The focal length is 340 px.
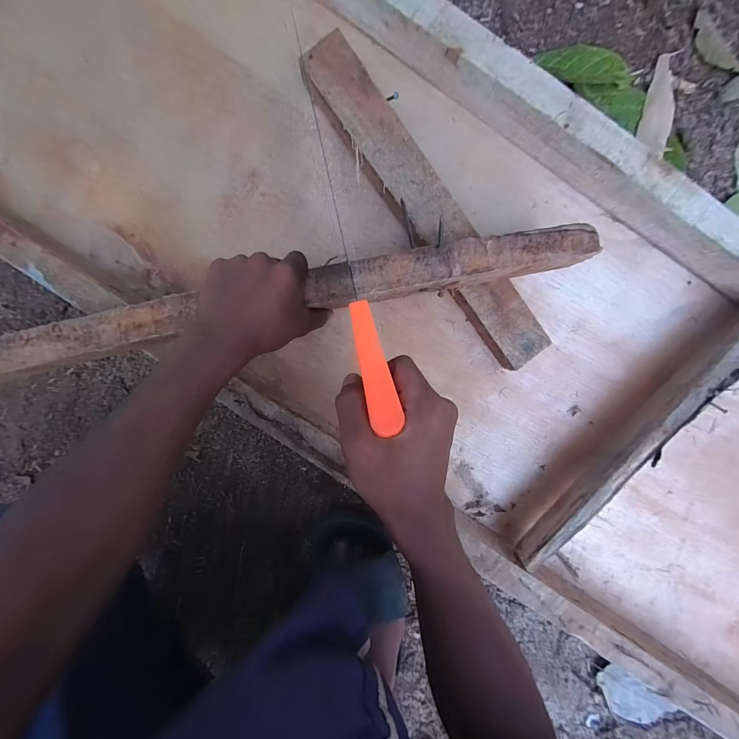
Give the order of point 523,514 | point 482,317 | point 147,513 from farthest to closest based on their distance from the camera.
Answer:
point 523,514 → point 482,317 → point 147,513

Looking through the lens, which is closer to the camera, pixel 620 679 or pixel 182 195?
pixel 182 195

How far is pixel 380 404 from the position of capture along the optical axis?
0.224m

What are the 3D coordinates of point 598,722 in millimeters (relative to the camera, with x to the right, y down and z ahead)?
(347, 535, 515)

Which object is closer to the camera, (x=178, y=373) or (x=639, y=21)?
(x=178, y=373)

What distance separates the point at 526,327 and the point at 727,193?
0.328 meters

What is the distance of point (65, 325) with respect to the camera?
0.339m

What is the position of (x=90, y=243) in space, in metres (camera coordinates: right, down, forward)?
(-0.361, -0.163, 0.441)

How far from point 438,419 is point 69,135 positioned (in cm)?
56.4

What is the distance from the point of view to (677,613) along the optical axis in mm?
476

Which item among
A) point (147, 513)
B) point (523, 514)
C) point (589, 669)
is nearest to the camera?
point (147, 513)

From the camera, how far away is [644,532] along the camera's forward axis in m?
0.463

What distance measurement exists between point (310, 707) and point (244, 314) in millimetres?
276

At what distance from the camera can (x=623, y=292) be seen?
1.432 ft

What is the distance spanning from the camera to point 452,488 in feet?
1.512

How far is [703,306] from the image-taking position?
433 mm

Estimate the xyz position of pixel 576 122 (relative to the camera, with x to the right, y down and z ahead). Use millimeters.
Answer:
(222, -265, 364)

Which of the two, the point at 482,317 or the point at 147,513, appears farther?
the point at 482,317

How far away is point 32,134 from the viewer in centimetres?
42.4

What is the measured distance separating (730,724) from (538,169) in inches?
29.28

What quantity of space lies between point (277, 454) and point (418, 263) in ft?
1.045

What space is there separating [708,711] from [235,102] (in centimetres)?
97.8

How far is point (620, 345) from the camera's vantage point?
443 millimetres
